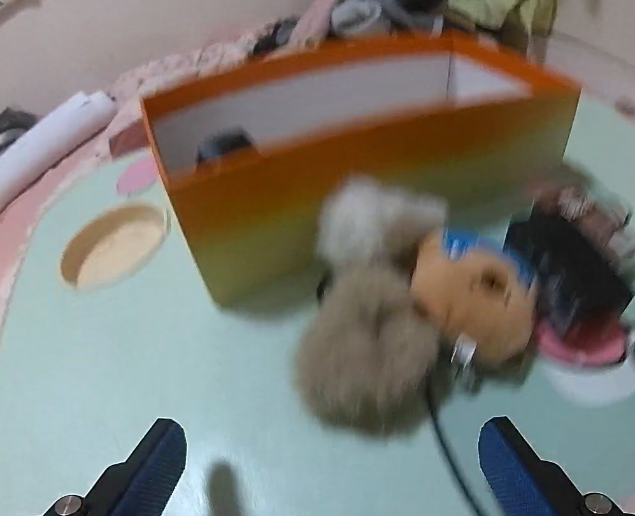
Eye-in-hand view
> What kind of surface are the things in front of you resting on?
a pale green tabletop
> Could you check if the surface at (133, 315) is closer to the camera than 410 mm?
Yes
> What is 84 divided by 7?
12
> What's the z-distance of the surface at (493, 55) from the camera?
236 mm
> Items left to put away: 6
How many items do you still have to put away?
6 items
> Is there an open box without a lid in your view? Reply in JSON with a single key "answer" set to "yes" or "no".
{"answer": "yes"}
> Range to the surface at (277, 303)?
166 mm
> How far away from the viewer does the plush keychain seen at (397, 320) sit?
122 mm
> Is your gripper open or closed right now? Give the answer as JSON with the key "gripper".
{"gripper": "open"}
